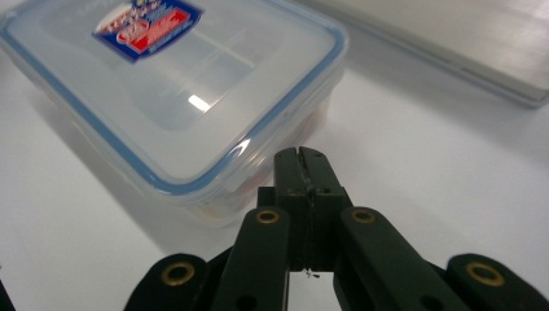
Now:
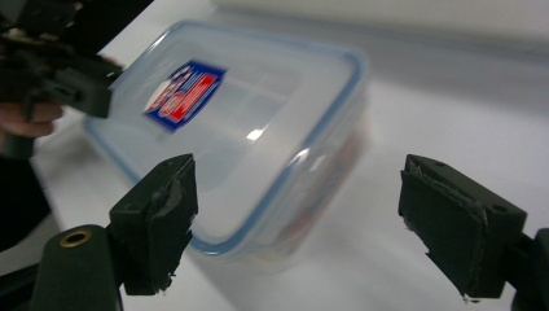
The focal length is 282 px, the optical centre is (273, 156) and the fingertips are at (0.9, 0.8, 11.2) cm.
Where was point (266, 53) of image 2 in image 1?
[248, 6]
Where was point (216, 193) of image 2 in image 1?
[178, 135]
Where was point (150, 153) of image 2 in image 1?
[99, 80]
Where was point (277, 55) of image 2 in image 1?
[260, 11]
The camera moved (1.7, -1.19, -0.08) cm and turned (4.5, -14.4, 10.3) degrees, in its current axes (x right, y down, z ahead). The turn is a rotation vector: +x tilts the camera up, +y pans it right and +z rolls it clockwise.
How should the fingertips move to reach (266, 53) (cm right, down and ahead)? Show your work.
Match in image 1: (248, 6)
Lens distortion: small
Corrected for the turn = (248, 6) rotated by (-4.5, 14.4, -10.3) degrees = (295, 34)
Parallax in x = 295 - 266 = 29 px
Pixels from centre = 295 - 273 = 22 px
Depth = (focal length · move right - pixels from centre · move ahead) / parallax = (282 · 1.7 - 22 · (-0.08)) / 29 = (479.4 - (-1.76)) / 29 = 481.16 / 29 = 16.6 cm
Right of the camera = (x - centre x) · depth / focal length = (266 - 273) · 16.6 / 282 = -0.4 cm
Down from the camera = (y - centre y) · depth / focal length = (53 - 156) · 16.6 / 282 = -6.1 cm
From the fingertips = (right, down, depth) - fingertips = (-0.4, -6.1, 16.6) - (0.9, 0.8, 11.2) = (-1.3, -6.9, 5.4) cm
Between the fingers? no
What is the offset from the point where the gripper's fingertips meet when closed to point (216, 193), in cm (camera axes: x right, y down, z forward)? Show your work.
Match in image 1: (178, 135)
Lens distortion: small
Corrected for the turn = (178, 135) rotated by (-4.5, 14.4, -10.3) degrees = (252, 168)
Parallax in x = 252 - 216 = 36 px
Pixels from centre = 252 - 273 = -21 px
Depth = (focal length · move right - pixels from centre · move ahead) / parallax = (282 · 1.7 - (-21) · (-0.08)) / 36 = (479.4 - 1.68) / 36 = 477.72 / 36 = 13.3 cm
Right of the camera = (x - centre x) · depth / focal length = (216 - 273) · 13.3 / 282 = -2.7 cm
Down from the camera = (y - centre y) · depth / focal length = (193 - 156) · 13.3 / 282 = 1.7 cm
From the fingertips = (right, down, depth) - fingertips = (-2.7, 1.7, 13.3) - (0.9, 0.8, 11.2) = (-3.6, 0.9, 2.1) cm
Between the fingers? no
